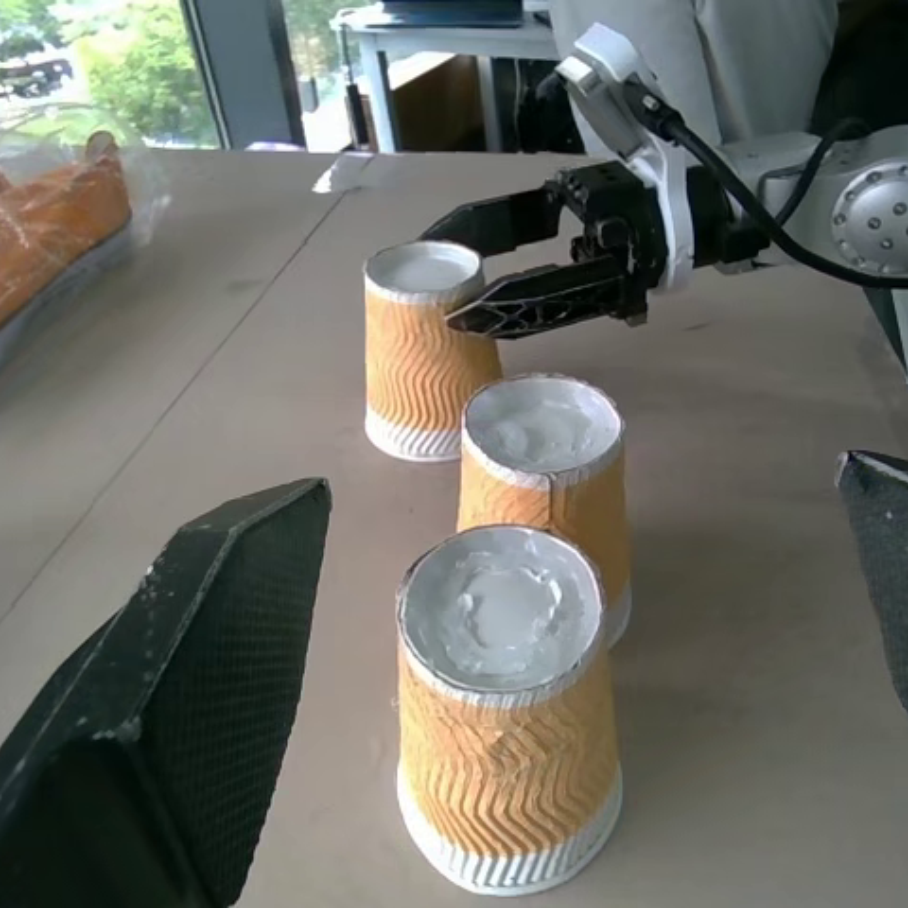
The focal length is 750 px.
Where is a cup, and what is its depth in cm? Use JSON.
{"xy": [509, 774], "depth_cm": 18.1}
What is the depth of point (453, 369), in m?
0.319
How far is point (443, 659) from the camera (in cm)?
17.2
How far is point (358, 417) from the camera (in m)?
0.379
